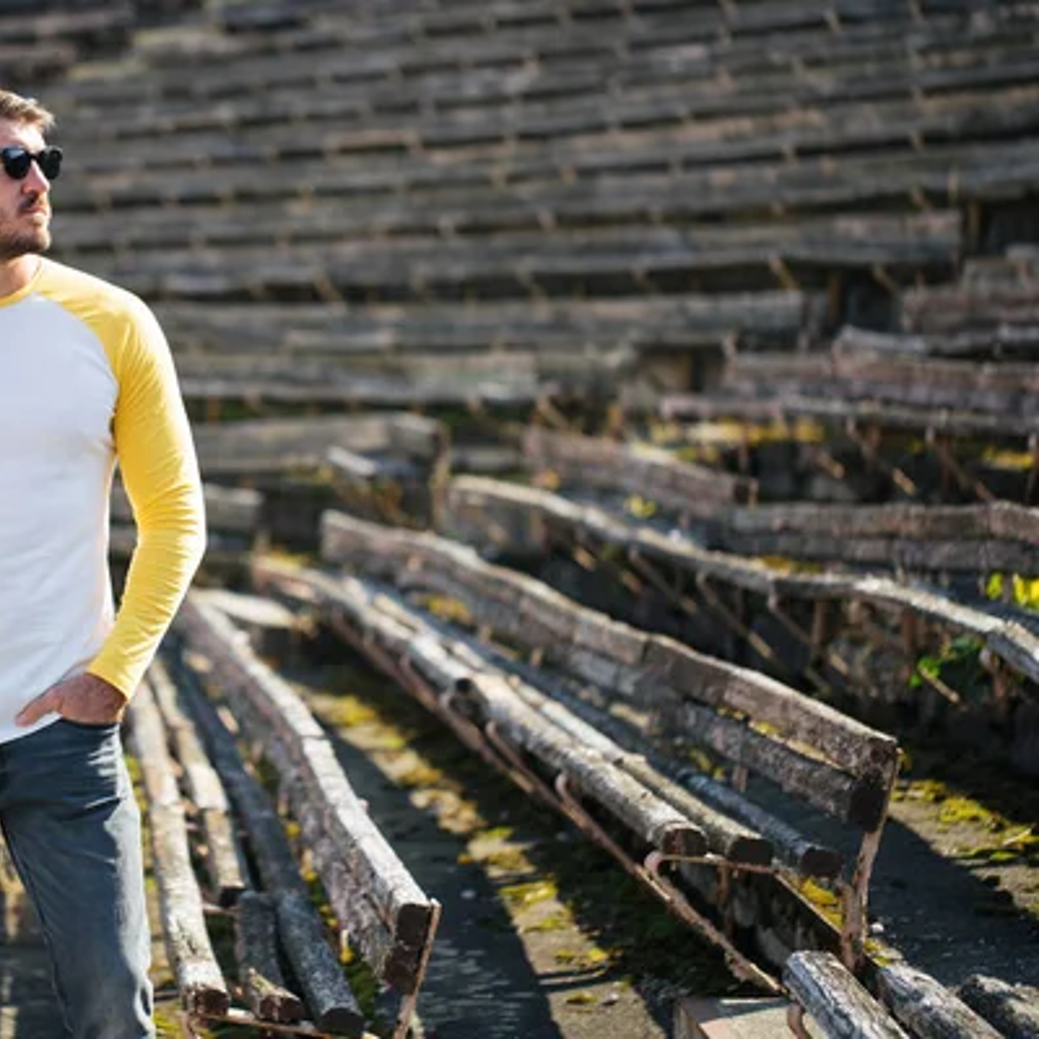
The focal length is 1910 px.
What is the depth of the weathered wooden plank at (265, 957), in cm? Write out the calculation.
Endpoints: (244, 891), (285, 1023)
Actual size ≈ 34.4 cm
Apparent size = √((285 - 244)² + (1023 - 891)²) = 138 px
Depth = focal length × actual size / apparent size = 1910 × 34.4 / 138 = 476.1 cm
